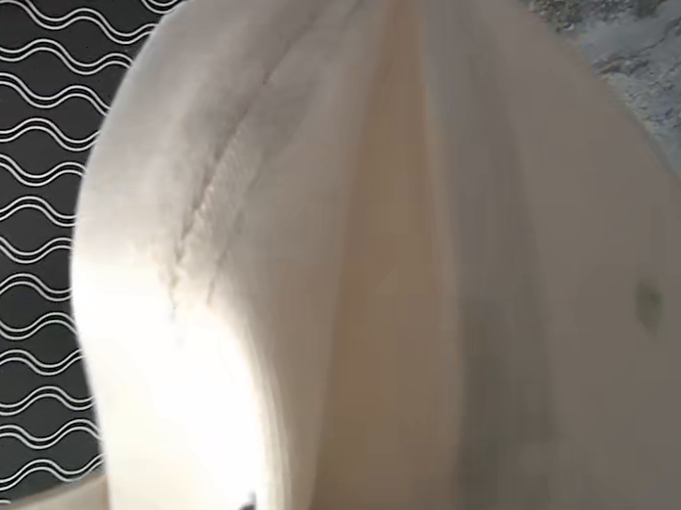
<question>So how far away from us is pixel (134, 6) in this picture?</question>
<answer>68.6 cm.</answer>
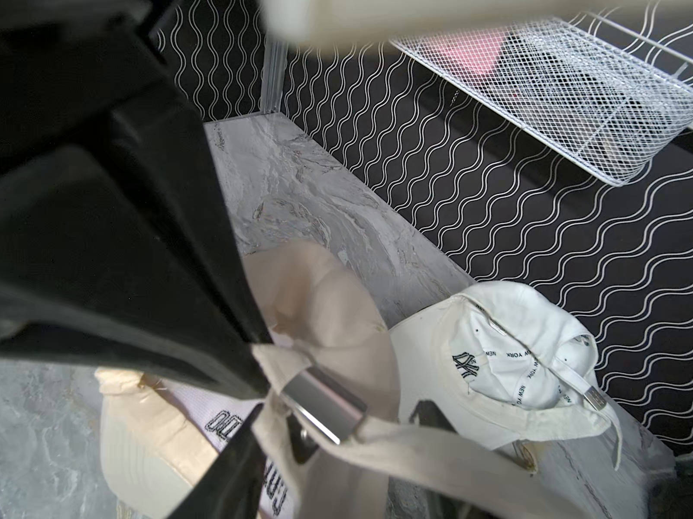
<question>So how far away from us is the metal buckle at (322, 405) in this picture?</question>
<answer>7.8 cm.</answer>
